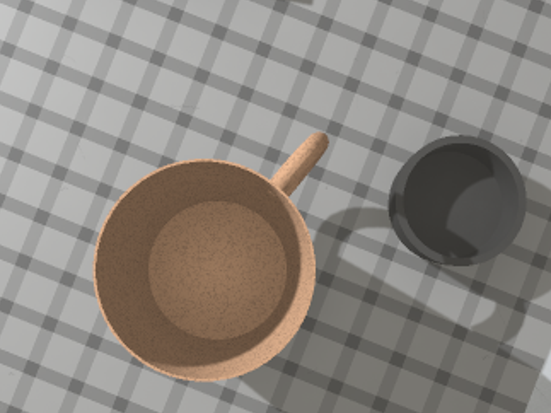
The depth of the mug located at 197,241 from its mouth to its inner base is 128 mm.
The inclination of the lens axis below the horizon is 85°.
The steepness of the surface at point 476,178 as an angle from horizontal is 0°.
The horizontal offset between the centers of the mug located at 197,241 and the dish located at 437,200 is 145 mm.
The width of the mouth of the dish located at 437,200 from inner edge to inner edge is 66 mm.
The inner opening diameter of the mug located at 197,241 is 95 mm.
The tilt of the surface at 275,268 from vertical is 90°.
